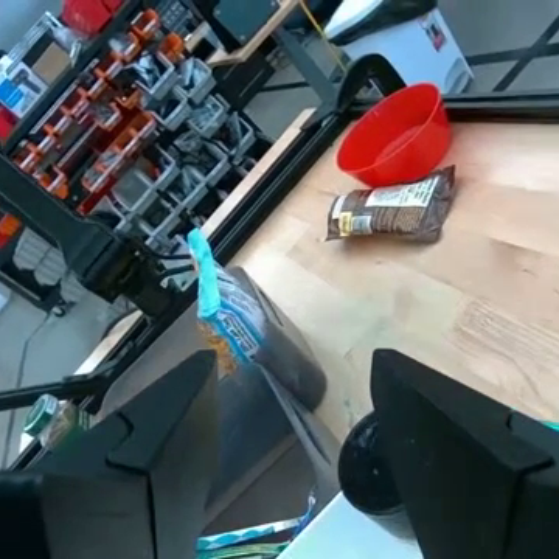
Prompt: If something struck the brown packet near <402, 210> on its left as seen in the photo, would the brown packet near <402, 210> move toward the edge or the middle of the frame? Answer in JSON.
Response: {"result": "the edge"}

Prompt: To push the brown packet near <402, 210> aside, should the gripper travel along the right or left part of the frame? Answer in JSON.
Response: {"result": "right"}

